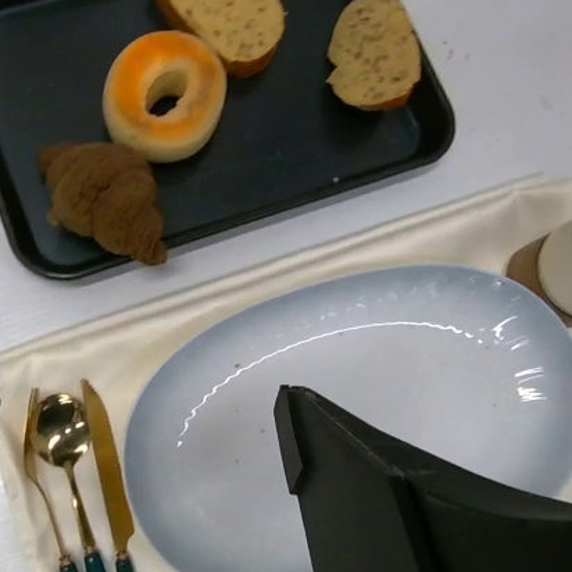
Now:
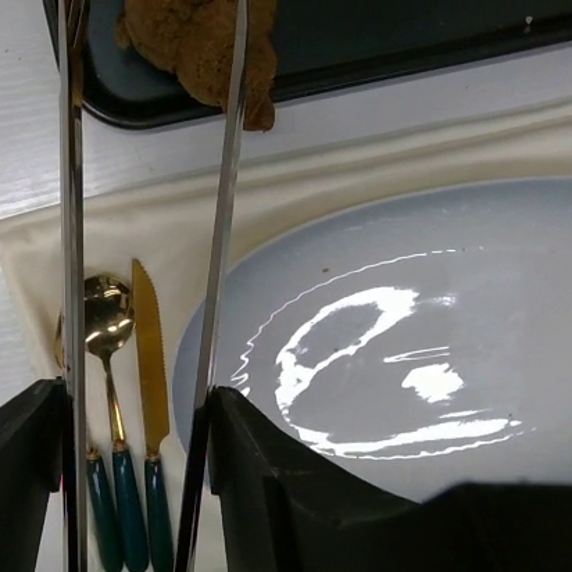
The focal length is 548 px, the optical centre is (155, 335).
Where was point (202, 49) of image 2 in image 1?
[106, 215]
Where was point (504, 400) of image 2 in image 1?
hidden
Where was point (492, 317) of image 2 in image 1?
[382, 383]
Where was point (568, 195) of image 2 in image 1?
[399, 279]
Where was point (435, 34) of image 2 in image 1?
[274, 195]
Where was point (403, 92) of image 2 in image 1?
[263, 233]
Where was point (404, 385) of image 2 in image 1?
hidden
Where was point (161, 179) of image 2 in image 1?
[97, 317]
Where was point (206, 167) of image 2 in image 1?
[129, 304]
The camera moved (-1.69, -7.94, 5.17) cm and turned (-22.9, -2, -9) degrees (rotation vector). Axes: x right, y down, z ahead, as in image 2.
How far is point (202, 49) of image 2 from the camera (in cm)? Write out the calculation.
In image 1: (106, 215)
Lens distortion: small
Corrected for the turn = (106, 215) rotated by (22.9, 2, 9) degrees = (160, -57)
Shift in y = -57 - 49 = -106 px
Pixels from centre = -57 - 335 = -392 px
Depth = (focal length * move down - pixels from centre * move ahead) / shift = (548 * (-7.94) - (-392) * 5.17) / (-106) = (-4351.12 - (-2026.64)) / (-106) = -2324.48 / (-106) = 21.9 cm
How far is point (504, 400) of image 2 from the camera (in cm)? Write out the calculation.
In image 1: hidden, so can't triangulate
Depth by eye: about 32.0 cm
